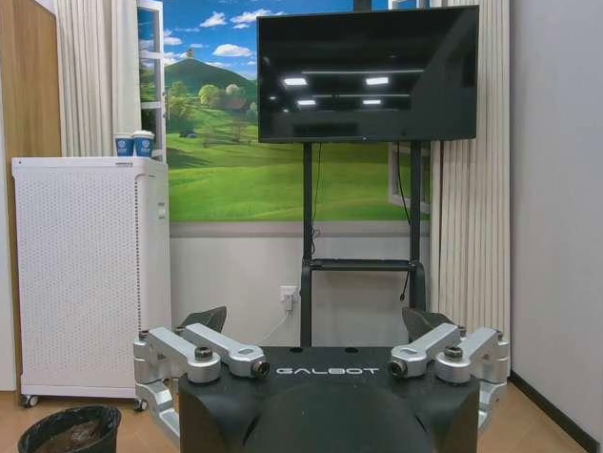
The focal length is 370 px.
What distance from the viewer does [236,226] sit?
1.97 metres

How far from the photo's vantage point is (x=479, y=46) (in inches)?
68.44

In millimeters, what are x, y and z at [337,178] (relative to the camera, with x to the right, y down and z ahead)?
(186, -245, 1933)

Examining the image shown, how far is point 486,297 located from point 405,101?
99.4cm

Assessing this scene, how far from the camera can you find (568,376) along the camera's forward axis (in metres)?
1.43

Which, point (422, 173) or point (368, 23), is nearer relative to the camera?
point (368, 23)

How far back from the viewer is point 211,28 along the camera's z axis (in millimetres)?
1918

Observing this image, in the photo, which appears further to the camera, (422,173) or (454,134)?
(422,173)

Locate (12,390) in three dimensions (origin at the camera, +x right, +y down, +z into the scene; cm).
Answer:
(-123.2, 70.1, 156.3)

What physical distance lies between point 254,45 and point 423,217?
4.063 ft

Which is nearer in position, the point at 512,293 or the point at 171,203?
the point at 512,293

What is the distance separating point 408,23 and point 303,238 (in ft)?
3.49

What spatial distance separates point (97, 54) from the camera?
5.936 ft

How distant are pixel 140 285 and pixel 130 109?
35.87 inches

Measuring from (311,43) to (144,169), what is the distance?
90.3cm

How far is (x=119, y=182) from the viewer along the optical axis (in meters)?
1.49

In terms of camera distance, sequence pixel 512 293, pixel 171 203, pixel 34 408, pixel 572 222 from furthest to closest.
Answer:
pixel 171 203
pixel 512 293
pixel 34 408
pixel 572 222

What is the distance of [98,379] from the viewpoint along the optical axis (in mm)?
1549

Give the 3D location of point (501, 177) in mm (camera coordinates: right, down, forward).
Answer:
(934, -227, 1748)

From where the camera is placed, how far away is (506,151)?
1.74 meters

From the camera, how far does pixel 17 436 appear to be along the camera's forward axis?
1.33 m

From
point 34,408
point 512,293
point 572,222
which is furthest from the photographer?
point 512,293

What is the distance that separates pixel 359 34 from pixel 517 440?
1.74 m
